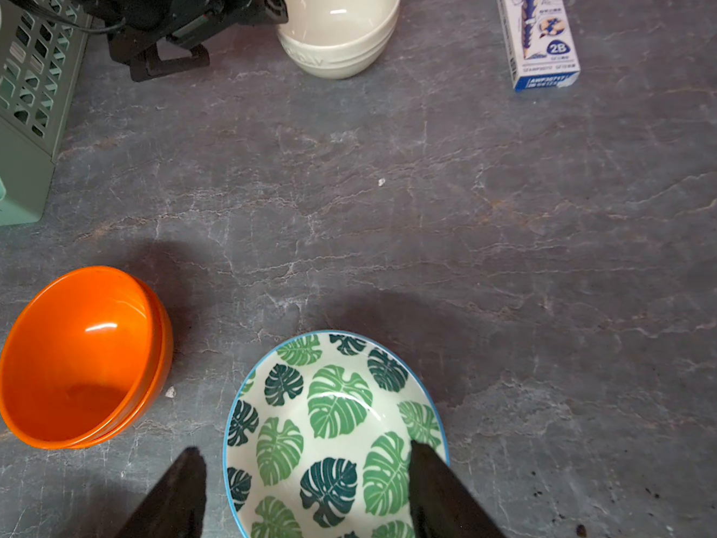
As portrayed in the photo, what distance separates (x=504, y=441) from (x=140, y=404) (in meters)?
0.241

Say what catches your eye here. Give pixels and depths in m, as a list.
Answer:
- leaf-print bowl (328,448): 0.241 m

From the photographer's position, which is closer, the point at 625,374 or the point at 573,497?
the point at 573,497

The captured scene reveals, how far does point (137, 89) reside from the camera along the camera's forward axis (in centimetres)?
37.2

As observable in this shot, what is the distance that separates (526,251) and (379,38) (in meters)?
0.203

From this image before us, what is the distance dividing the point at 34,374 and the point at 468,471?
0.307 meters

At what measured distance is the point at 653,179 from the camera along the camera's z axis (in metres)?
0.322

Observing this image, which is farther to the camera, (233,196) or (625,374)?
(233,196)

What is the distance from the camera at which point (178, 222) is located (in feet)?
1.047

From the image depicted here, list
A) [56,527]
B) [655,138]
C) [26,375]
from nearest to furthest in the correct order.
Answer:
[26,375] < [56,527] < [655,138]

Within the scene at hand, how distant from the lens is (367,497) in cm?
22.9

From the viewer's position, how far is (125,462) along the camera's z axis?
25.5 cm

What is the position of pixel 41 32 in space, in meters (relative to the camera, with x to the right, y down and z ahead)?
(-0.346, -0.242, 0.340)

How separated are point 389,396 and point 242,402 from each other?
0.299 feet

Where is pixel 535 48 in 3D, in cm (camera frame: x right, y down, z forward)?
(15.2, -18.3, 34.7)

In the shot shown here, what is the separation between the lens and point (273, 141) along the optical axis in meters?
0.345

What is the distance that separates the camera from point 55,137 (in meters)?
0.346

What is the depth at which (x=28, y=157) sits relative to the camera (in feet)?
1.021
